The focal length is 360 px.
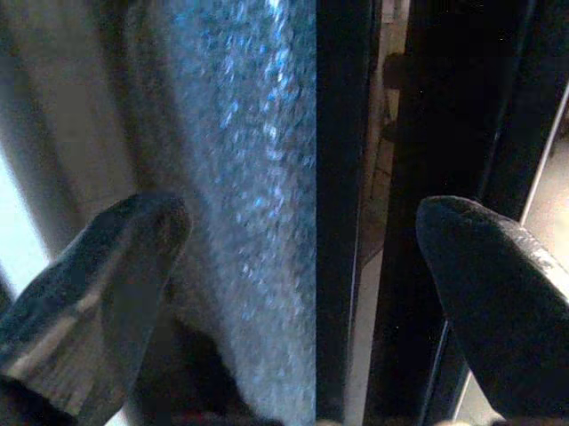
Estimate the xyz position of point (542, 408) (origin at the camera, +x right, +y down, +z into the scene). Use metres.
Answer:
(0.044, 0.034, 0.061)

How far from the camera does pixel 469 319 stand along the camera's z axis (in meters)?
0.075

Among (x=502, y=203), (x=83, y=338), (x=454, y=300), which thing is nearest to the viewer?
(x=83, y=338)

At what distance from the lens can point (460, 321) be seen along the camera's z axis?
7.7cm

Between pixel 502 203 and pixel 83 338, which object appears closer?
pixel 83 338

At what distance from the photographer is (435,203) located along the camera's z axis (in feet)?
0.324

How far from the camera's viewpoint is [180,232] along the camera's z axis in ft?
0.308

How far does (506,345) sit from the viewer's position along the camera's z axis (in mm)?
67

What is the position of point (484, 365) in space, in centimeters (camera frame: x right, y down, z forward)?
(3.9, 3.0, 7.0)

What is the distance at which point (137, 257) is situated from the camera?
0.072m

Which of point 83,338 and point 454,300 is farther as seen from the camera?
point 454,300

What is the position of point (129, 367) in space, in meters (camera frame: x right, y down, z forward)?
(-0.030, 0.030, 0.069)

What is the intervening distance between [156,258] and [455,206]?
0.246ft

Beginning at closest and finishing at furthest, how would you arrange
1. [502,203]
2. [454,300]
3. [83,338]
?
[83,338]
[454,300]
[502,203]

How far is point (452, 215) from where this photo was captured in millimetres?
91

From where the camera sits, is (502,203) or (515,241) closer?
(515,241)

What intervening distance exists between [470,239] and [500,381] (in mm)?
28

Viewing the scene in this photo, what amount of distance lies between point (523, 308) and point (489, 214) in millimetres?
26

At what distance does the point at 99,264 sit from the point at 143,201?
23 mm

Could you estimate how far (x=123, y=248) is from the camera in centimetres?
6.6

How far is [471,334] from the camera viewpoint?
7.4cm

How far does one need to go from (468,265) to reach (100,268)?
0.073 meters
